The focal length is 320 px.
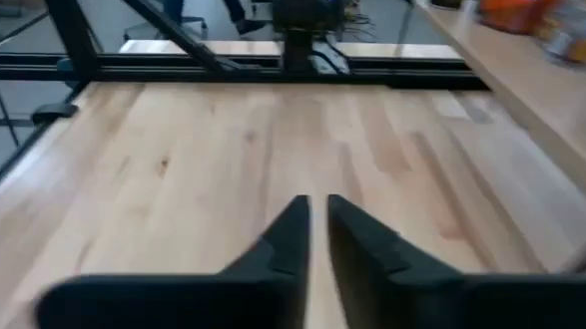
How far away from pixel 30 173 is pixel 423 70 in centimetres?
60.9

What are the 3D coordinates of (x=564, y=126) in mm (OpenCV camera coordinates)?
(200, -28, 239)

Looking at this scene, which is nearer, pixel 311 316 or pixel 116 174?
pixel 311 316

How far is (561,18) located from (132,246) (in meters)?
0.521

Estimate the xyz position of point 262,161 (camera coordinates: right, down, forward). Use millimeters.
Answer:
(-39, -5, 413)

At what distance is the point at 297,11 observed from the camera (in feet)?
1.560

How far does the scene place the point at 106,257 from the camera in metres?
0.305

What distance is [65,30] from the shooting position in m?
0.480

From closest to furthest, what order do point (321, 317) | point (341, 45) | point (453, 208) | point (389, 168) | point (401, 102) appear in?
point (321, 317) → point (453, 208) → point (389, 168) → point (401, 102) → point (341, 45)

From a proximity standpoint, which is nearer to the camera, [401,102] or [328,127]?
[328,127]

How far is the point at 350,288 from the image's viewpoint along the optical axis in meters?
0.081

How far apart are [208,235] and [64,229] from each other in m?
0.147

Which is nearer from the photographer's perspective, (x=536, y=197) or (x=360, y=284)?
(x=360, y=284)

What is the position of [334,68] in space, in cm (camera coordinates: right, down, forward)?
(7.3, -16.8, 56.0)

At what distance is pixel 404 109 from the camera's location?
1.683ft

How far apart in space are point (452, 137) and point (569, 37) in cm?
16.7

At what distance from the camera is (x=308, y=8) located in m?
0.472

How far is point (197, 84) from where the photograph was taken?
0.549 m

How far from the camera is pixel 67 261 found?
300 mm

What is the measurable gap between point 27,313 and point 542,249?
476 millimetres

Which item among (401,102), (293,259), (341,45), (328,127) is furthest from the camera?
(341,45)

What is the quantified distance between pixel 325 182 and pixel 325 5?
0.884 ft

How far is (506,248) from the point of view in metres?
0.328
